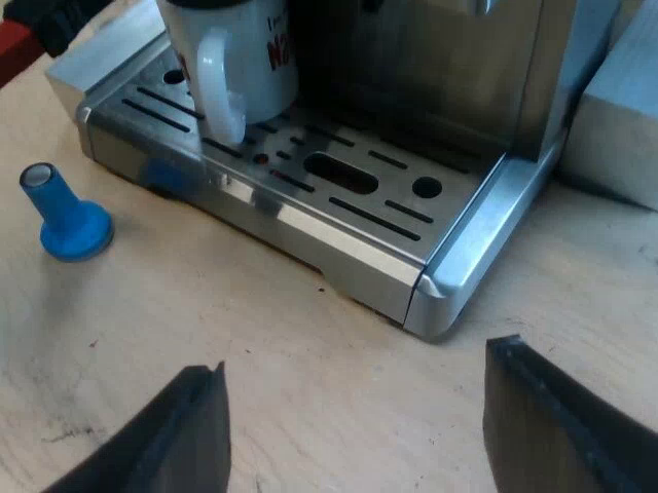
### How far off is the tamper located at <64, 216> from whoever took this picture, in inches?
17.2 inches

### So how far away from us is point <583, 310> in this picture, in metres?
0.409 metres

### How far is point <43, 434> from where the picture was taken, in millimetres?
388 millimetres

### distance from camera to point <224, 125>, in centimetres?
38.8 centimetres

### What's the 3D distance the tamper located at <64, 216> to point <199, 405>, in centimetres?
38.1 centimetres

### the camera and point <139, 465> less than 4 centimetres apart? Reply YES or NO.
NO

